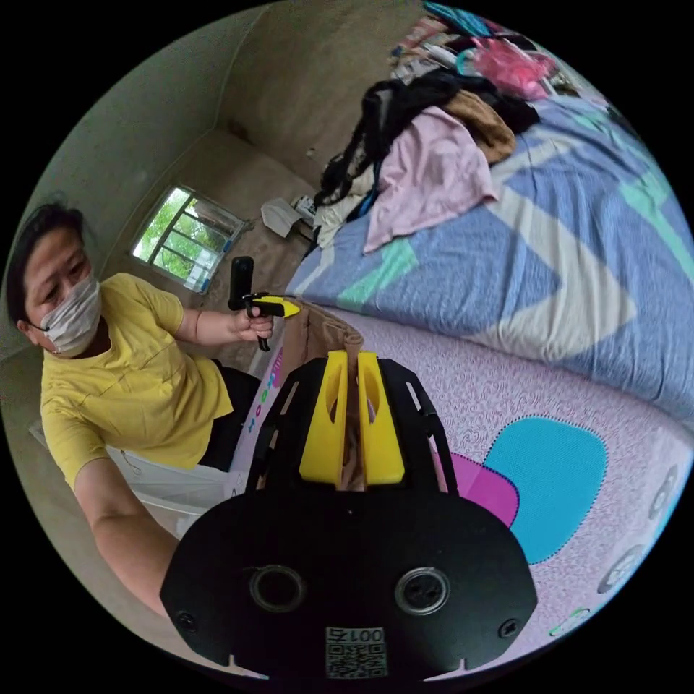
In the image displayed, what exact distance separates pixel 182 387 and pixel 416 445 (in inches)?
22.04

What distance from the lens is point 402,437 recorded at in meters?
0.070

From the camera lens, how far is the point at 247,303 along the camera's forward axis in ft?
1.137

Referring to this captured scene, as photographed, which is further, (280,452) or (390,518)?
(280,452)

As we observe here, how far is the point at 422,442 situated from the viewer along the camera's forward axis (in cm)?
6.7

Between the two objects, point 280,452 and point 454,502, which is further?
point 280,452

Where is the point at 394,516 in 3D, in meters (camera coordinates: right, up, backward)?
(0.012, -0.042, -0.042)

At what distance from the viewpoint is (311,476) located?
0.059 m

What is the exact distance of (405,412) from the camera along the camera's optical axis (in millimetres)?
78

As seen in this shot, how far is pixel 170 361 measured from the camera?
0.369 metres

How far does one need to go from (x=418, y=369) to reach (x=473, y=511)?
0.215 meters

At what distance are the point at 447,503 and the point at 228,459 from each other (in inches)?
28.20

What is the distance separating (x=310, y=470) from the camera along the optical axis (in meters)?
0.060

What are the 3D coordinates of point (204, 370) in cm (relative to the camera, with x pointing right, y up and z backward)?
(-43.9, -4.9, -52.6)

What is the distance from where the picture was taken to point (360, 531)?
0.039m

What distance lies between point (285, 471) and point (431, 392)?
0.196 meters

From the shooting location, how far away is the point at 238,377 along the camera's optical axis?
24.61 inches

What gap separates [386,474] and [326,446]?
0.023 meters

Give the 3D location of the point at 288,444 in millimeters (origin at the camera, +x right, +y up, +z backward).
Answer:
(-22, -33, -68)
